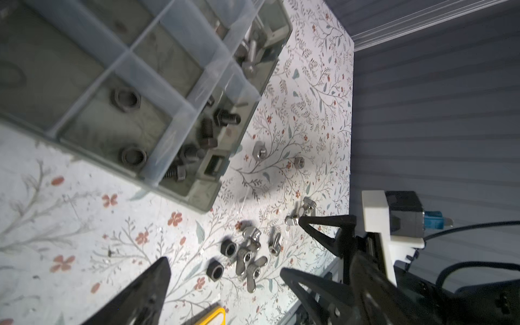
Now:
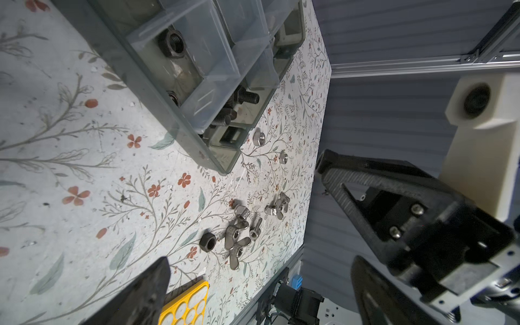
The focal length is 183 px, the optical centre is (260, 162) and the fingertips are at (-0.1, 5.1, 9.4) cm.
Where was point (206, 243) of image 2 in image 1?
[212, 274]
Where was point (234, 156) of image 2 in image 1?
[216, 188]
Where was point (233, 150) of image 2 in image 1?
[214, 183]
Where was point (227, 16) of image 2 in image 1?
[186, 45]
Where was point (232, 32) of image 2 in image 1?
[199, 57]
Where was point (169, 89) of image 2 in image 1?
[136, 141]
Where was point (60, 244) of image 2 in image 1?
[57, 306]
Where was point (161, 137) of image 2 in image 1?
[138, 187]
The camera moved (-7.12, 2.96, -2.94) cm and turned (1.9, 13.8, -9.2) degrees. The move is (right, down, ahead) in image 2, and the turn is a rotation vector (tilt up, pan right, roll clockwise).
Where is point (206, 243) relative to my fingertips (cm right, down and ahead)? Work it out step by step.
Same point in image 1: (212, 274)
Lens distortion: small
With the camera's turn undone = (212, 274) rotated by (-1.9, -13.8, 9.2) degrees = (138, 282)
Parallax in x = 138 - 206 = -68 px
Pixels from centre = 138 - 260 = -122 px
Depth = (focal length · move right - pixels from centre · move ahead) / parallax = (183 · (-7.12) - (-122) · (-2.94)) / (-68) = (-1302.96 - 358.68) / (-68) = -1661.64 / (-68) = 24.4 cm
Right of the camera ≈ -7.2 cm
Down from the camera ≈ 10.2 cm
Offset = (right, down, depth) - fingertips = (-7.2, 10.2, 24.4) - (-0.1, 5.1, 9.4) = (-7.1, 5.1, 15.0) cm
Between the fingers? no
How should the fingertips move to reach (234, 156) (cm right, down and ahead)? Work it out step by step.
Same point in image 1: (216, 188)
Lens distortion: small
With the camera's turn undone = (216, 188) rotated by (-1.9, -13.8, 9.2) degrees = (161, 185)
Parallax in x = 161 - 234 = -73 px
Pixels from centre = 161 - 260 = -99 px
Depth = (focal length · move right - pixels from centre · move ahead) / parallax = (183 · (-7.12) - (-99) · (-2.94)) / (-73) = (-1302.96 - 291.06) / (-73) = -1594.02 / (-73) = 21.8 cm
Right of the camera = (x - centre x) · depth / focal length = (234 - 260) · 21.8 / 183 = -3.1 cm
Down from the camera = (y - centre y) · depth / focal length = (156 - 162) · 21.8 / 183 = -0.7 cm
Offset = (right, down, depth) - fingertips = (-3.1, -0.7, 21.8) - (-0.1, 5.1, 9.4) = (-3.0, -5.8, 12.4) cm
Between the fingers? no
